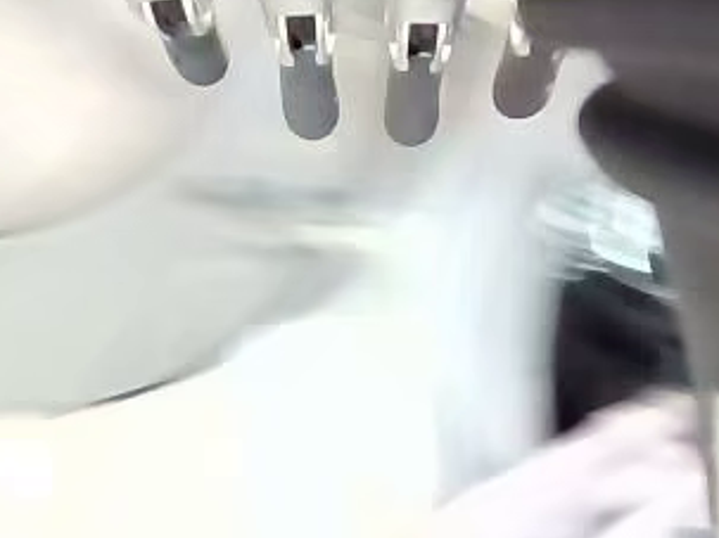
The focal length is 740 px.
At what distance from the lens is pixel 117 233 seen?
232 mm

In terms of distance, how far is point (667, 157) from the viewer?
0.066 metres

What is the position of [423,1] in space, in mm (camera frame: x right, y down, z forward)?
(13, -55, 150)

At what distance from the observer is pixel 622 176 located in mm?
72

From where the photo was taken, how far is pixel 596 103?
0.074m

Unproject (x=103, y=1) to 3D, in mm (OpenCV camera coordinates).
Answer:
(-68, -71, 198)

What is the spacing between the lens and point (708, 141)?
63 mm

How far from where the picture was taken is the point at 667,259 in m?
0.074

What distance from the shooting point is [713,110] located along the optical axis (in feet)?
0.200

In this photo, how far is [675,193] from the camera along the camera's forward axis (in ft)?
0.219

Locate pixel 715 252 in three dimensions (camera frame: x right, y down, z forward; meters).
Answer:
(0.032, -0.002, 0.067)

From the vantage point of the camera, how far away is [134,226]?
0.765 feet
